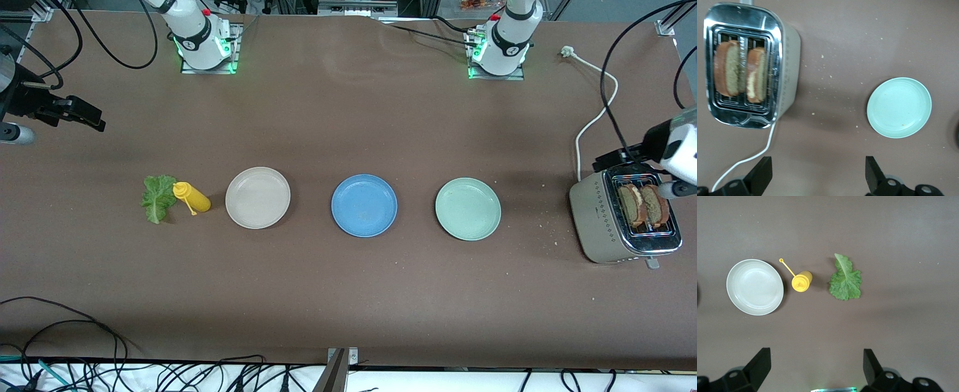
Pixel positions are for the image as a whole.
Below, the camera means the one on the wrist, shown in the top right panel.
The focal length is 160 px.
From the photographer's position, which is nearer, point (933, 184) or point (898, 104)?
point (898, 104)

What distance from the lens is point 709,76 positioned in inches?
12.36

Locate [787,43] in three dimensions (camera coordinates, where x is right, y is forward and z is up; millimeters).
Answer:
(-88, 329, 117)

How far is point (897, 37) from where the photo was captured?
1.503ft

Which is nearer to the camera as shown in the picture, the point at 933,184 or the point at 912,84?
the point at 912,84

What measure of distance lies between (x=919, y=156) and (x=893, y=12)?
47.8 centimetres

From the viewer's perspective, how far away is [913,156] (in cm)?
55.4

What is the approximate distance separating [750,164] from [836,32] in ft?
1.78

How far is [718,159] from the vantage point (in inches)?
22.58

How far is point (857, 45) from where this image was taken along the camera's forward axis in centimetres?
46.6

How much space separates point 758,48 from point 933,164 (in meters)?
0.66

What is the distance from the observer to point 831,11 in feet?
1.46

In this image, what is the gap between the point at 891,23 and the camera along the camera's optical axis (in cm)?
45.0

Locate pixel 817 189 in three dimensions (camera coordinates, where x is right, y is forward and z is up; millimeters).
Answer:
(-45, 598, -343)

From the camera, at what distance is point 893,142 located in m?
0.54

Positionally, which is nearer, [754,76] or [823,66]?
[754,76]

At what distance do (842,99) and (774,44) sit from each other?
10.84 inches
